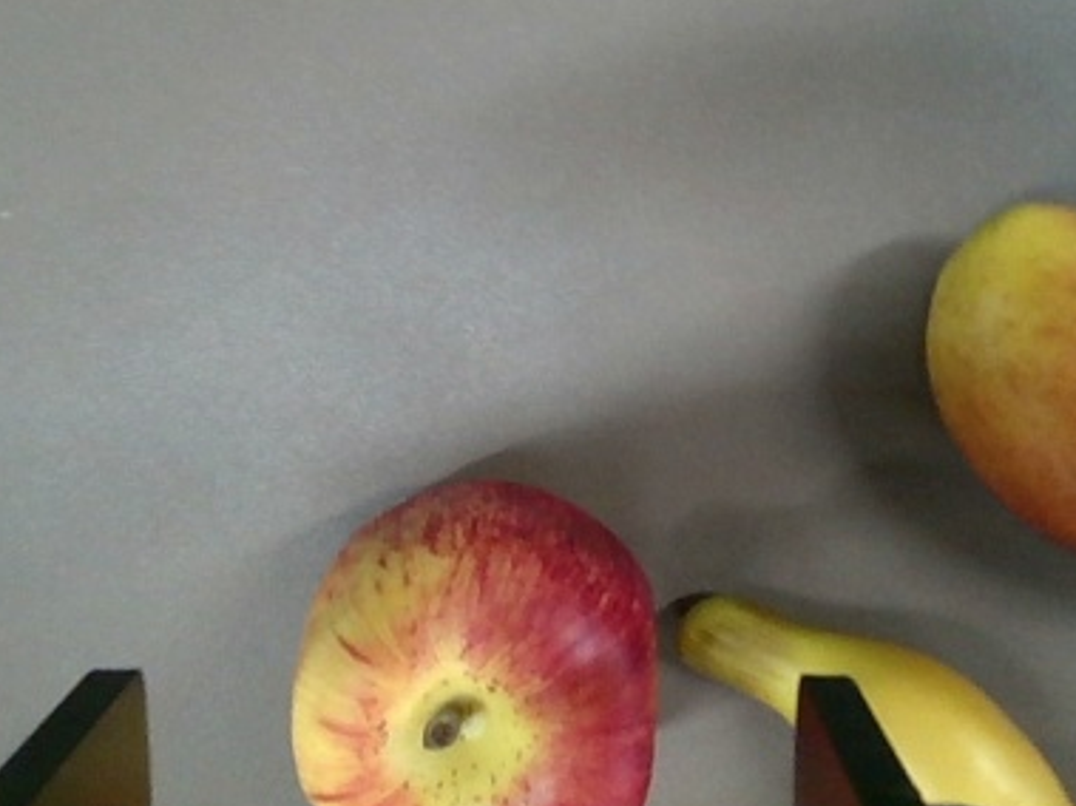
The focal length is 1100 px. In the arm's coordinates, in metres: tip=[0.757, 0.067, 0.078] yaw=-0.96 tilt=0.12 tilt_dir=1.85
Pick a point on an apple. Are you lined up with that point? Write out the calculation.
Apple: at (478, 659)
Where the gripper would land: (492, 680)
Gap right in the image: about -0.002 m
Gap up in the image: about 0.004 m
Image right, in the arm's axes = (cos(yaw), sin(yaw)) = (cos(-0.96), sin(-0.96)) = (0.574, -0.819)
Image up, in the arm's axes = (-sin(yaw), cos(yaw)) = (0.819, 0.574)
Move = gap right * image right + gap up * image up = -0.002 * (0.574, -0.819) + 0.004 * (0.819, 0.574) = (0.002, 0.004) m
Target = tip + move = (0.757, 0.067) + (0.002, 0.004) = (0.759, 0.071) m
Distance to move = sqrt(0.002^2 + 0.004^2) = 0.004 m
Lined up (within 0.02 m)? 0.004 < 0.02, so yes
